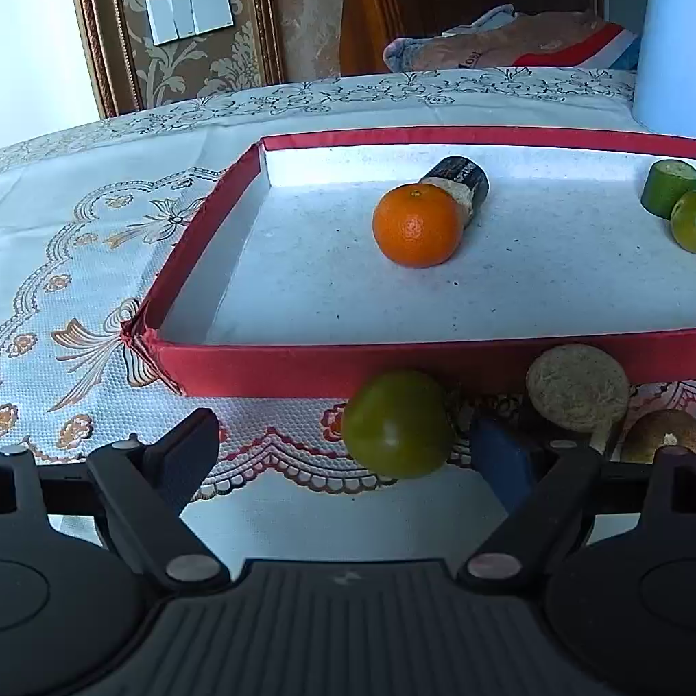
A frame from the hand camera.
- Sorting items by how far they are from the camera, farthest first, does the orange mandarin at x=417, y=225 come after the green fruit at x=397, y=424?
= no
- A caption banner slides in from one edge of the photo. From which edge, top or bottom, must it come to cover the green fruit at x=397, y=424 before the orange mandarin at x=417, y=225?
= bottom
- If the photo is revealed on screen with an upward wipe, which of the orange mandarin at x=417, y=225 or the green fruit at x=397, y=424 shows up first?
= the green fruit
